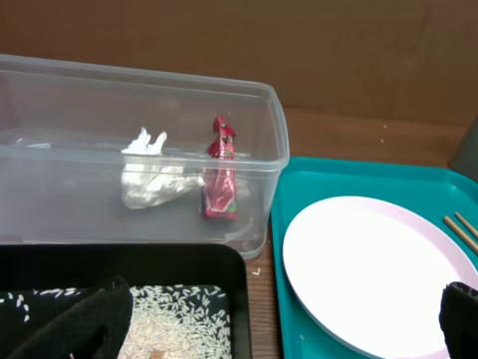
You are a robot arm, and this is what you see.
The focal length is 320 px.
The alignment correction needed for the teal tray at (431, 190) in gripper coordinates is 19.9 cm right and 13.8 cm down.
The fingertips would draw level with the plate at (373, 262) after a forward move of 17.8 cm.
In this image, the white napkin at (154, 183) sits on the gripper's left.
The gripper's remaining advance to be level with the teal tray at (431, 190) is 32.5 cm.
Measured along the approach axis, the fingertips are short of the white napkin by 15.2 cm.
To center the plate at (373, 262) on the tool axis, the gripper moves 8.5 cm right and 13.9 cm down.
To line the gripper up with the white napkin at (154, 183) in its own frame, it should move 10.2 cm left and 4.0 cm down.
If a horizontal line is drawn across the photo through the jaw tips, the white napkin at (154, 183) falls above it.
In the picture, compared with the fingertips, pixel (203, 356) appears lower.
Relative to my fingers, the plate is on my right.
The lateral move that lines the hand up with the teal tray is 19.9 cm right.
